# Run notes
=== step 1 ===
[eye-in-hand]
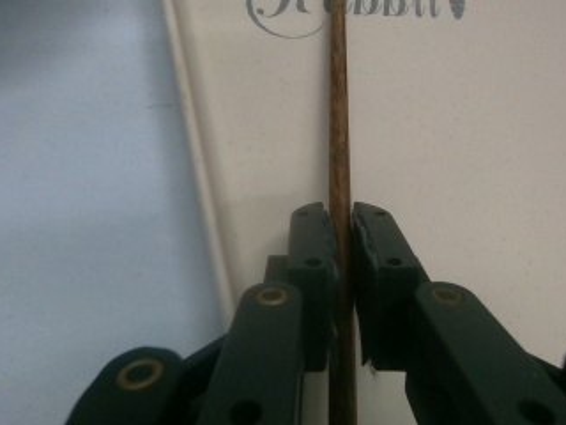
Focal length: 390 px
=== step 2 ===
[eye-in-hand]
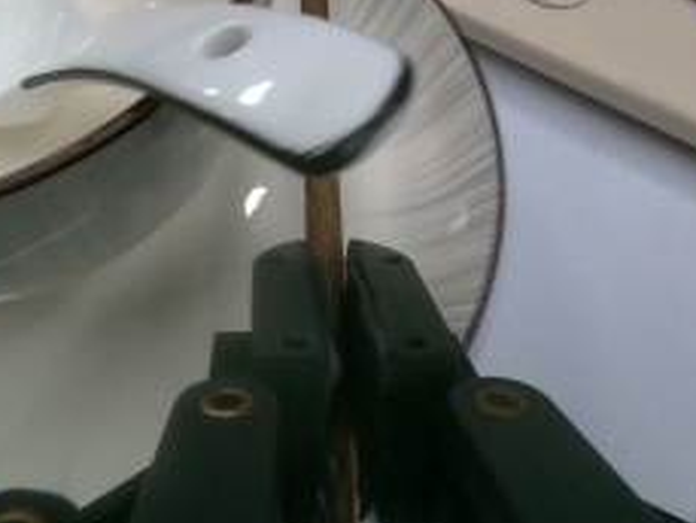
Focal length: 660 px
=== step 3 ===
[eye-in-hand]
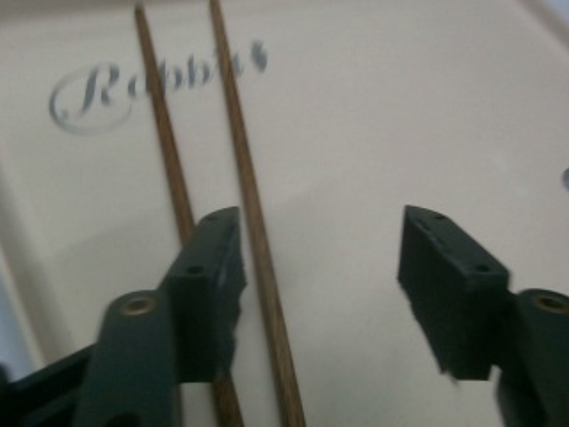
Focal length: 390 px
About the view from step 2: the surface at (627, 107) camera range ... 179 mm
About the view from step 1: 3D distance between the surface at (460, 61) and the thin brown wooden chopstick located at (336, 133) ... 73 mm
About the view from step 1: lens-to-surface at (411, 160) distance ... 134 mm
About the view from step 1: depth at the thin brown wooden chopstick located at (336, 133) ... 126 mm
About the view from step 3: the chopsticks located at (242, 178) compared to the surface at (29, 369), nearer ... The surface at (29, 369)
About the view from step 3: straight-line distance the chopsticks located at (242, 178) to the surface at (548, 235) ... 155 mm
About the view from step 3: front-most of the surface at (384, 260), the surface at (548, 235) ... The surface at (384, 260)
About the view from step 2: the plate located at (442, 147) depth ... 149 mm
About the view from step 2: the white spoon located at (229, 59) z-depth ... 70 mm
